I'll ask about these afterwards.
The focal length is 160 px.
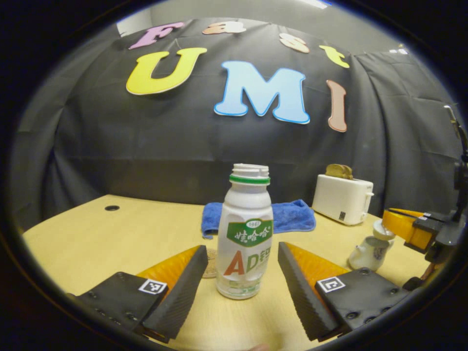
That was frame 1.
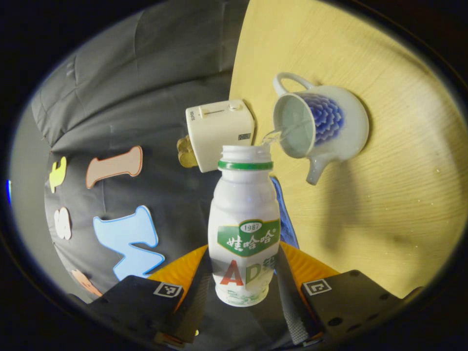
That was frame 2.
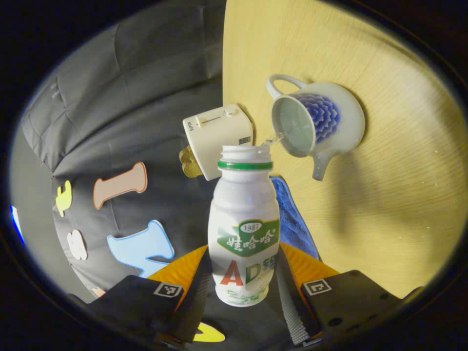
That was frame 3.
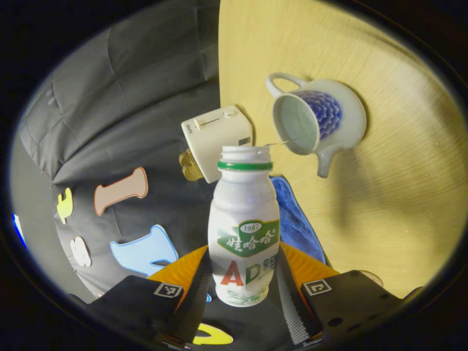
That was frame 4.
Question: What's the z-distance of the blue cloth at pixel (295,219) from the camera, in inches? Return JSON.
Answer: {"value_in": 14.5}

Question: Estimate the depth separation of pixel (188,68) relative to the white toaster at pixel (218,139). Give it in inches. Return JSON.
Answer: {"value_in": 4.4}

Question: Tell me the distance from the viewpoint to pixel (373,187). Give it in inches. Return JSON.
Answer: {"value_in": 5.8}

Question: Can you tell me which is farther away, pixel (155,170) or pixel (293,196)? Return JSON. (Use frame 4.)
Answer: {"value": "pixel (155,170)"}

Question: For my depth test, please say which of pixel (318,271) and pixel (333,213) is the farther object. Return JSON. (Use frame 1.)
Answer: {"value": "pixel (333,213)"}

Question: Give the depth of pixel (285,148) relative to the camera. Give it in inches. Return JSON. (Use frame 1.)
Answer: {"value_in": 22.4}

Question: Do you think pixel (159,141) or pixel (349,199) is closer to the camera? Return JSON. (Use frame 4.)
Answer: {"value": "pixel (349,199)"}

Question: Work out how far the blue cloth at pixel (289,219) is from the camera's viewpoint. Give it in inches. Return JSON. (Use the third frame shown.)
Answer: {"value_in": 14.9}

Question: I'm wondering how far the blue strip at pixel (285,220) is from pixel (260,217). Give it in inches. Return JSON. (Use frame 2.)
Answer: {"value_in": 12.8}

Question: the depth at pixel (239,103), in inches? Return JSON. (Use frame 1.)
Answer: {"value_in": 20.2}

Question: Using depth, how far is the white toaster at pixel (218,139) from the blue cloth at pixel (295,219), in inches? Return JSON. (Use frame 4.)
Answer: {"value_in": 12.1}

